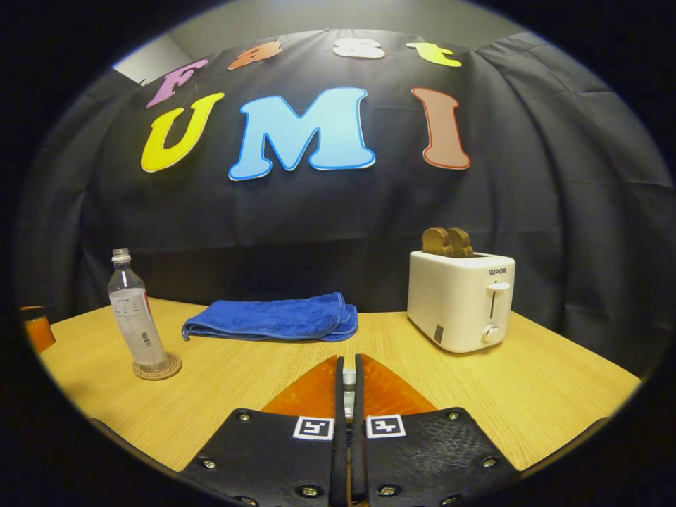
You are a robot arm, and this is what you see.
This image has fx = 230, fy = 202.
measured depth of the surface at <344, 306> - 49 cm
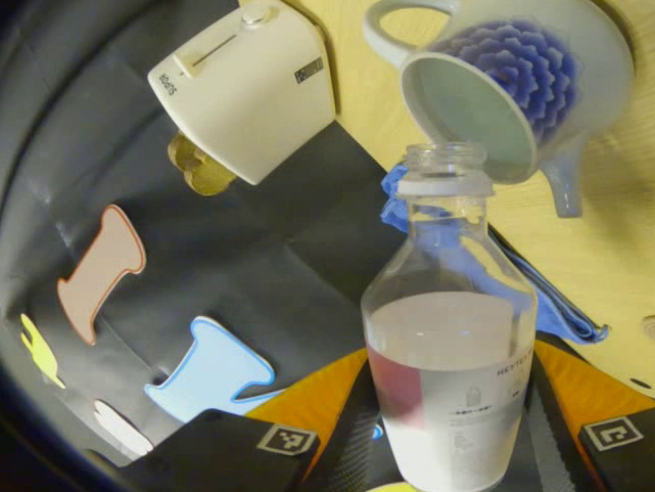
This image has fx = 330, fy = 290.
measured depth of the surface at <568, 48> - 6 cm
